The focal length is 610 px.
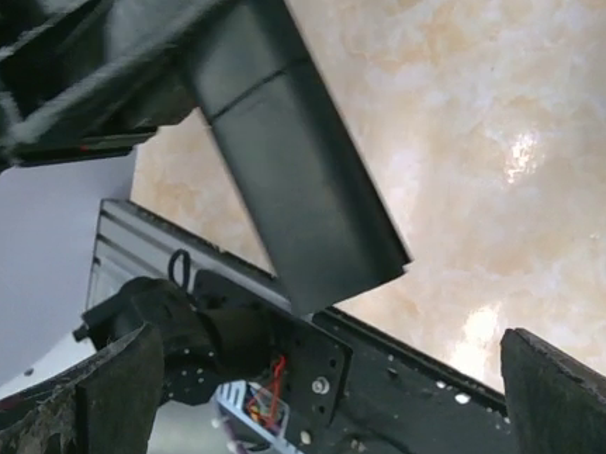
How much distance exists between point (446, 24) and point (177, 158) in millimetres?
323

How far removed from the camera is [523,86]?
0.372 m

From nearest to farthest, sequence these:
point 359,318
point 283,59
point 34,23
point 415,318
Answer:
1. point 283,59
2. point 34,23
3. point 415,318
4. point 359,318

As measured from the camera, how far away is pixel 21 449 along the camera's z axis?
0.277 ft

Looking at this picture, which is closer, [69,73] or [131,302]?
[69,73]

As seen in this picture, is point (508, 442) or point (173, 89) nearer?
point (173, 89)

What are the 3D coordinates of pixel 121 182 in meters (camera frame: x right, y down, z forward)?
(-0.215, -0.053, 0.749)

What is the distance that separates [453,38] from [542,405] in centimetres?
33.8

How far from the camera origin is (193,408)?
0.603 metres

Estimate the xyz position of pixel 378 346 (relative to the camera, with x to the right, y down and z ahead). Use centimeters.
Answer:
(5.9, 9.2, 46.0)

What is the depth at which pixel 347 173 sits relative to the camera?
0.531 ft

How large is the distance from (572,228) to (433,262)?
100mm

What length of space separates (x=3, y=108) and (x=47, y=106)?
0.58 inches

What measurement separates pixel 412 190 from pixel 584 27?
0.490ft

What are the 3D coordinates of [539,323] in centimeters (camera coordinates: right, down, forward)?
(14.6, 6.0, 36.2)

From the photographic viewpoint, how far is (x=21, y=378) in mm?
740

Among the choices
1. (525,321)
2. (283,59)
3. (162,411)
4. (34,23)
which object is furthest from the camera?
(162,411)

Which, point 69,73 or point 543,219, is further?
point 543,219

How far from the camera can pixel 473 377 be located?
393mm

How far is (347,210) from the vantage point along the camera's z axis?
16.1 cm

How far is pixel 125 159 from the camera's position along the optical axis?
0.747m

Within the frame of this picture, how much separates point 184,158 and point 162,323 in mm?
241

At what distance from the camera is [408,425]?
42.5cm
